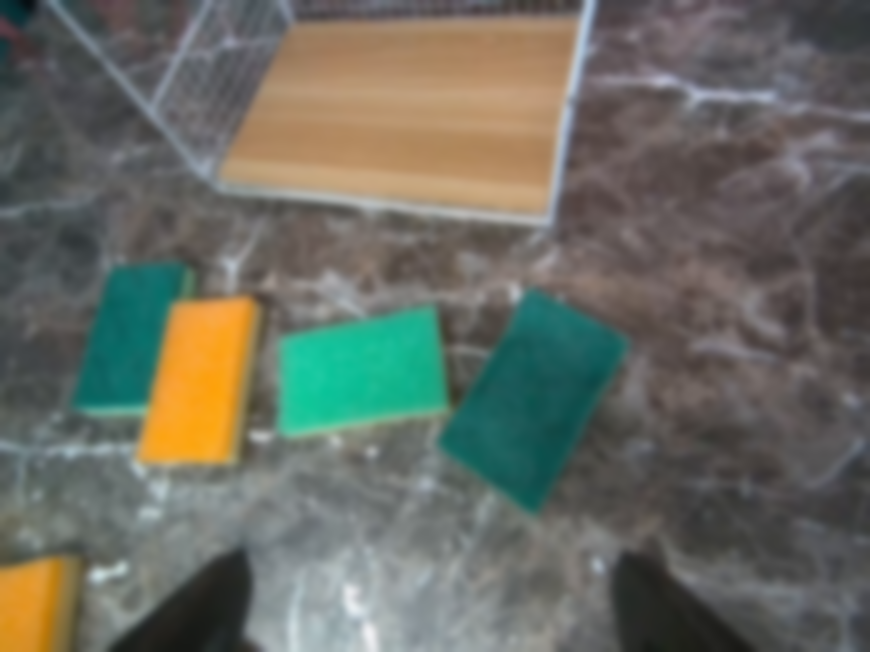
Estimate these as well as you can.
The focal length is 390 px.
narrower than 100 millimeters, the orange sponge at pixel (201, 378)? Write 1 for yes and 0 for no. 1
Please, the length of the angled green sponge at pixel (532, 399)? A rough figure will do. 114 millimeters
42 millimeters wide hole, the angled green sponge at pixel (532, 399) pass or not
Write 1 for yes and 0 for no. 0
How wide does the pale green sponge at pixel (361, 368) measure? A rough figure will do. 71 millimeters
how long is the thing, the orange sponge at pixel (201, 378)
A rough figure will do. 115 millimeters
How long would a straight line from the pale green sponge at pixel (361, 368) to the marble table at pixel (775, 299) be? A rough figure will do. 270 millimeters
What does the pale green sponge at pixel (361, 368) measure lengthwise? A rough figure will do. 115 millimeters
